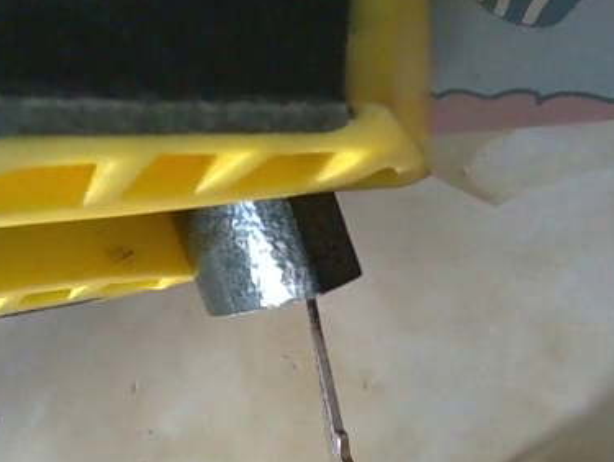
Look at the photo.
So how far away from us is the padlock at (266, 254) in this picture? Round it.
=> 0.08 metres.
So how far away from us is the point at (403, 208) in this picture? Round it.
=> 0.13 metres.
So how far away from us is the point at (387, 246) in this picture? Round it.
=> 0.13 metres.
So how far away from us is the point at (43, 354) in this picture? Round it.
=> 0.17 metres.
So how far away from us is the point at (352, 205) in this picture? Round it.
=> 0.14 metres.
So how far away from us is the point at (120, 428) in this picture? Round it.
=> 0.14 metres.
